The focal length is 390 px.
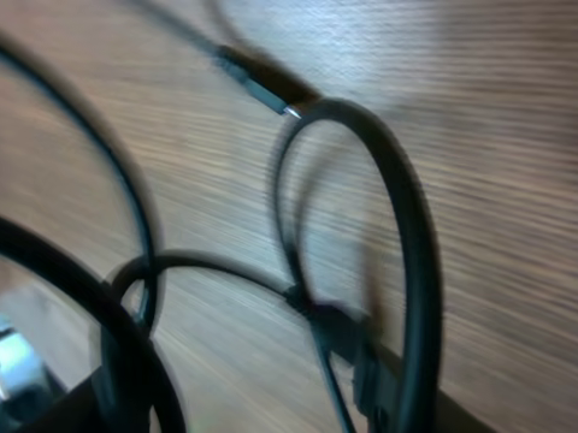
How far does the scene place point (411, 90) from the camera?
0.133m

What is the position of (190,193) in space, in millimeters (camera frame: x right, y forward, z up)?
(-57, 221, 13)

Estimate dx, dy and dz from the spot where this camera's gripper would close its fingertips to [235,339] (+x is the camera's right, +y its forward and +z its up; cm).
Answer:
(-2.7, 14.7, -4.2)

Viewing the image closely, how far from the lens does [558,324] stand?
0.425ft

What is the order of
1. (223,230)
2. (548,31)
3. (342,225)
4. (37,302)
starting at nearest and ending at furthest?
(548,31) → (342,225) → (223,230) → (37,302)

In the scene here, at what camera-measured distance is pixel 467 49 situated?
0.119 meters

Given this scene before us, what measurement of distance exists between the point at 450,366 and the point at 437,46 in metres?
0.118

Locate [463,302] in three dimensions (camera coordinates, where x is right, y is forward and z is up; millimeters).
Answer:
(63, 146, -31)

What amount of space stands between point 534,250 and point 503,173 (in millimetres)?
26

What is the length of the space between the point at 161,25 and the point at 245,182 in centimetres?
9.0

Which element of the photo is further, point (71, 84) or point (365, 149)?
point (71, 84)

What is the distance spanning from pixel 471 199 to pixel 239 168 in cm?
10.5

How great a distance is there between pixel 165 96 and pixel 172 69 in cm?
1.7

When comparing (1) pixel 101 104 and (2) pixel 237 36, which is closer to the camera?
(2) pixel 237 36

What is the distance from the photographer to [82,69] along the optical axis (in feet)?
0.815

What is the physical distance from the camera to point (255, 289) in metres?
0.213

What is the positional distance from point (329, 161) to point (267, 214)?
0.149ft

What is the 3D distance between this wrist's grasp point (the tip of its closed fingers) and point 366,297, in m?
0.086

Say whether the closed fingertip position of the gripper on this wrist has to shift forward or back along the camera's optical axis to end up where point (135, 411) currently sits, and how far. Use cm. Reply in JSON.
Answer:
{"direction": "back", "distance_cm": 1.8}

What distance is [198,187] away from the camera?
0.705ft

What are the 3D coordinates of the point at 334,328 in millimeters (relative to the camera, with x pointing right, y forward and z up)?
(21, 183, -52)

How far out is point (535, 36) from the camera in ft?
0.359

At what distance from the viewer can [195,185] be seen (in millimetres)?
216

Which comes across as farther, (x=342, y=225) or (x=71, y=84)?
(x=71, y=84)

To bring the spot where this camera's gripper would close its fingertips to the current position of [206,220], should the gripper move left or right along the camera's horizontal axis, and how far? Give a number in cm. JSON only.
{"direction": "left", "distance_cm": 4.0}

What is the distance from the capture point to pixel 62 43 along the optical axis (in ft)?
0.832

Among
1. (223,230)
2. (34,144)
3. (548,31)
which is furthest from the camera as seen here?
(34,144)
